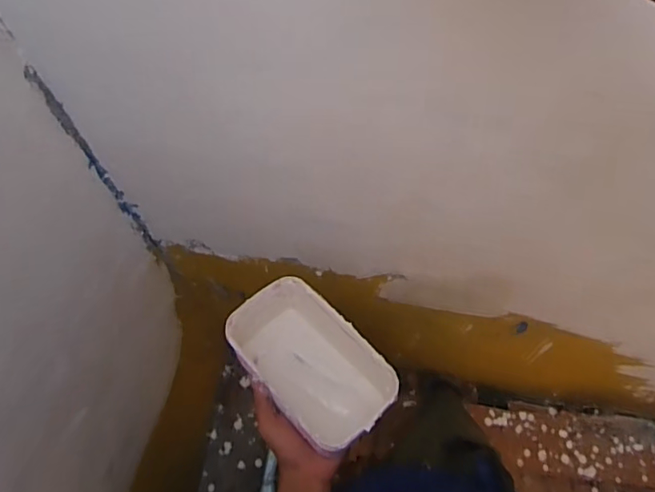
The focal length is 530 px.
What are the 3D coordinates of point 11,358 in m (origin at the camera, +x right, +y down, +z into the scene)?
(-0.343, 0.122, 0.577)

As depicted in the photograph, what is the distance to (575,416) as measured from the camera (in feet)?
5.25

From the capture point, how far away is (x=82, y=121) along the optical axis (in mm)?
675

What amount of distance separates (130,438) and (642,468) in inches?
57.00

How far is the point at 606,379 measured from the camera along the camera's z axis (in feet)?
4.38

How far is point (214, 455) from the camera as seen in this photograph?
1467 mm

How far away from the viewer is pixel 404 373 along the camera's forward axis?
152.6cm

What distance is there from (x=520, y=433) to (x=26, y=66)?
1533mm

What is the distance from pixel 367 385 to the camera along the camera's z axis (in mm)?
600

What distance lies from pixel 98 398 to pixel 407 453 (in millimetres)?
906

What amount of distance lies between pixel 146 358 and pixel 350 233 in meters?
0.46

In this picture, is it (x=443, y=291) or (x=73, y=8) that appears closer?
(x=73, y=8)

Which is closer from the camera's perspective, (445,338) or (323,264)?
(323,264)

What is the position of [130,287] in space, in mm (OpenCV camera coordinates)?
(-328, 68, 881)

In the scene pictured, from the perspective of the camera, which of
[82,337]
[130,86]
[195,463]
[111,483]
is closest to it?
[130,86]

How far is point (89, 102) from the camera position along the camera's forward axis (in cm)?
65.1

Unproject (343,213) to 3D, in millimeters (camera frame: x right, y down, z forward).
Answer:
(24, -51, 831)

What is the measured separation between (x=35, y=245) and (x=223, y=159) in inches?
10.32

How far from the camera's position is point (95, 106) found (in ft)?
2.16

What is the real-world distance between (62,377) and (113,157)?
1.002 feet

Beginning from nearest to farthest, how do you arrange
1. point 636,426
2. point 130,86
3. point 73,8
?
1. point 73,8
2. point 130,86
3. point 636,426

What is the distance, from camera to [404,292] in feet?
3.25
